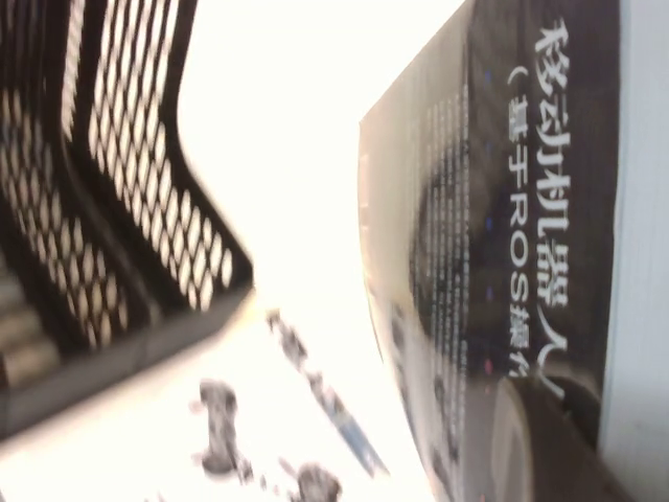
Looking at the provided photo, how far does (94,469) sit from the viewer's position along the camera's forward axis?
38.7cm

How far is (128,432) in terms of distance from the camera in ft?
1.350

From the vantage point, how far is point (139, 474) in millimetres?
399

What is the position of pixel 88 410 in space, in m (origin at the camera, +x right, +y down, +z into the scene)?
(-0.155, 0.097, 0.407)

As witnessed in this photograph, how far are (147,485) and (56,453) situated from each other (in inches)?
2.29

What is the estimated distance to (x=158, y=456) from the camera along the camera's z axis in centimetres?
41.3

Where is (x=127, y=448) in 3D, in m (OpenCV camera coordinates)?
(-0.130, 0.120, 0.405)

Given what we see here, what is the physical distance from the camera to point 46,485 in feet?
1.204

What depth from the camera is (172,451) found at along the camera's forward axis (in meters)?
0.419

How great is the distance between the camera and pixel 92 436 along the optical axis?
0.398m

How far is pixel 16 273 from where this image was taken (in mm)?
463

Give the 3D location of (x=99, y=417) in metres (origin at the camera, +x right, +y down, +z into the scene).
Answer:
(-0.148, 0.102, 0.408)

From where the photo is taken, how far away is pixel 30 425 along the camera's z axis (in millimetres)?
380
